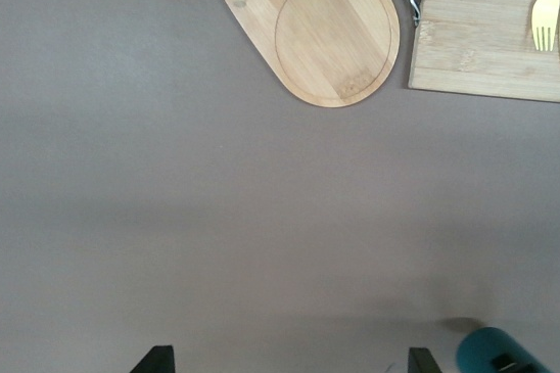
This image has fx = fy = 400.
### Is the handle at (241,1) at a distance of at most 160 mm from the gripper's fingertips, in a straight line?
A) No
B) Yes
A

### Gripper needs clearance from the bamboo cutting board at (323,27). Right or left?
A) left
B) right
A

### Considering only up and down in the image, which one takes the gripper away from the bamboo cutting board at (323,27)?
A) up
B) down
B

